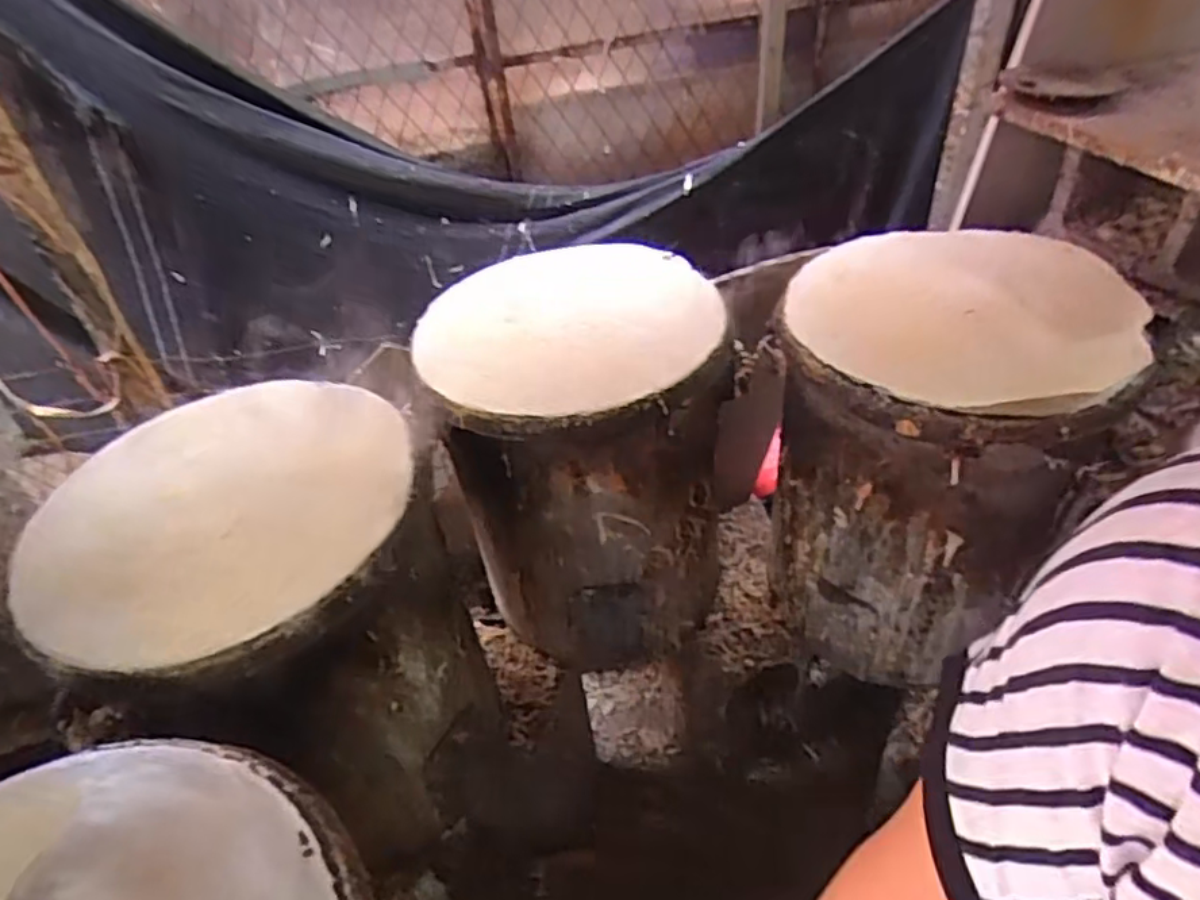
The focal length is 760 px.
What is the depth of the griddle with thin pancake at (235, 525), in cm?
72.5
